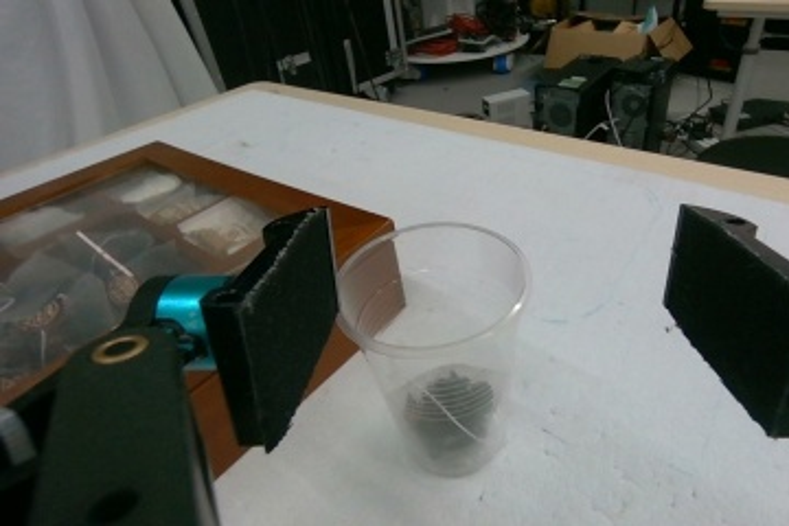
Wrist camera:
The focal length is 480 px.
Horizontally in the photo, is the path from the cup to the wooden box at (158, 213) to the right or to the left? left
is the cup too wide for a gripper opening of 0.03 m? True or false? true
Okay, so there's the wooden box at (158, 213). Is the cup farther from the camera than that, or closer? closer
